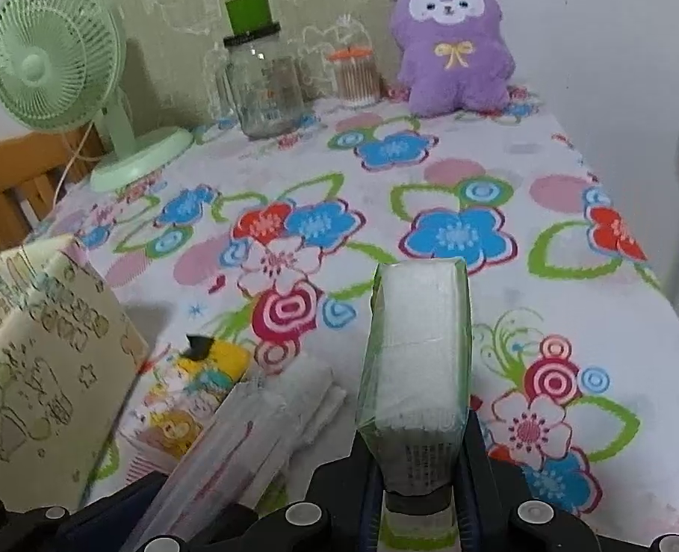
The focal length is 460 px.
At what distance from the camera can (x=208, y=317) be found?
12.20 inches

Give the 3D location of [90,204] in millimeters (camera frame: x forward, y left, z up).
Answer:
(574, 353, 104)

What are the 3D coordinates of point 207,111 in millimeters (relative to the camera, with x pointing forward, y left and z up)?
(704, 224, 269)

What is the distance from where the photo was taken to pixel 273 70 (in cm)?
52.2

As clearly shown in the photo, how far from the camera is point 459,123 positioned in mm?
482

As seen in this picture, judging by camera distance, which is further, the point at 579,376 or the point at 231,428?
the point at 579,376

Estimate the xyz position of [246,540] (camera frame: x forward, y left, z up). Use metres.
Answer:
(0.071, 0.018, -0.046)

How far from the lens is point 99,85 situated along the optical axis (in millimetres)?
486

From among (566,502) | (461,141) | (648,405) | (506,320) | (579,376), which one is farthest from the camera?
(461,141)

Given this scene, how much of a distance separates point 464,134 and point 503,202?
14.8cm

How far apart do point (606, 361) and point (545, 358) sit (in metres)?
0.03

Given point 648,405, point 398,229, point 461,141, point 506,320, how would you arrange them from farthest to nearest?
point 461,141 > point 398,229 > point 506,320 > point 648,405

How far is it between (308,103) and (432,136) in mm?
265

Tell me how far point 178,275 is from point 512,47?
541 millimetres

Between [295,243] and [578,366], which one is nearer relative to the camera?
[578,366]

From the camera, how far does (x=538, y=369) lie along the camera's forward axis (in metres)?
0.21

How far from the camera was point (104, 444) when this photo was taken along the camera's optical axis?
0.24 metres

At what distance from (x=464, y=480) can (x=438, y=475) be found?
1.2 centimetres

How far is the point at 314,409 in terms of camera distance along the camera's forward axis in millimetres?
217

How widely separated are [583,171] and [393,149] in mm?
190

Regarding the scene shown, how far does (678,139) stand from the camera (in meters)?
0.59

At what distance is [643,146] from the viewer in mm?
619

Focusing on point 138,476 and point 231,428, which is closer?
point 231,428
